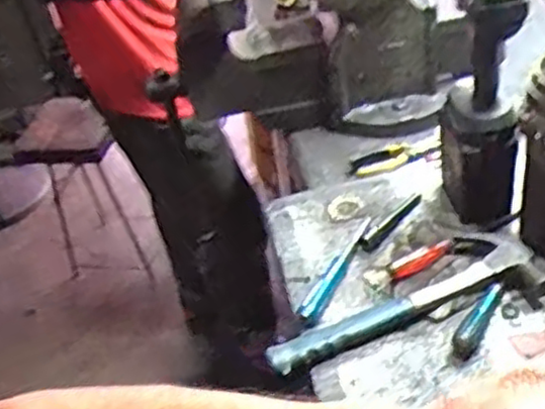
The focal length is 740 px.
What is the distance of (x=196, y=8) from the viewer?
1.05 meters

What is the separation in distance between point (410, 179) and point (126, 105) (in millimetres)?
633

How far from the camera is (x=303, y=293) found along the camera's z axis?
0.92 m

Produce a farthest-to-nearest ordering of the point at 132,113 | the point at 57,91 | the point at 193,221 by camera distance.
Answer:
the point at 57,91, the point at 193,221, the point at 132,113

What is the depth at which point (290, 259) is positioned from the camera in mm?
971

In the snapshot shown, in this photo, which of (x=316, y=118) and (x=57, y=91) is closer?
(x=316, y=118)

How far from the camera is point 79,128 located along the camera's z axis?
1843 mm

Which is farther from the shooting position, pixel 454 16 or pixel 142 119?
pixel 142 119

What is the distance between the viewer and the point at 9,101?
2.37 metres

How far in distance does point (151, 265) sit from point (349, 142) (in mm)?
1056

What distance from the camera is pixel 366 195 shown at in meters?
1.04

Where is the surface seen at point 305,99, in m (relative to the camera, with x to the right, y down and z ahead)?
(0.056, -0.170, 1.216)

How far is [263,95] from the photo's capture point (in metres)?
1.21

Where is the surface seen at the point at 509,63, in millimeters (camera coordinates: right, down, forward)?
(470, -281, 1455)

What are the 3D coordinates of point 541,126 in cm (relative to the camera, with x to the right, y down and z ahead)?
(29.9, -8.7, 80.6)

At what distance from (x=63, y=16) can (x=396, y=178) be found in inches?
24.15

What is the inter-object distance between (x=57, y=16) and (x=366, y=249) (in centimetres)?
67.9

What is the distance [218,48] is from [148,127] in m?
0.43

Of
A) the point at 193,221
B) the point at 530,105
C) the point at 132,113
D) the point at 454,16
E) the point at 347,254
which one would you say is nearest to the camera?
the point at 530,105

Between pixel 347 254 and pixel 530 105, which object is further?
pixel 347 254

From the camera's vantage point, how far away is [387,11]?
43.94 inches

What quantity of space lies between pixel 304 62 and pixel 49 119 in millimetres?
889

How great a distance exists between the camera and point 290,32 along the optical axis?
1.15 metres
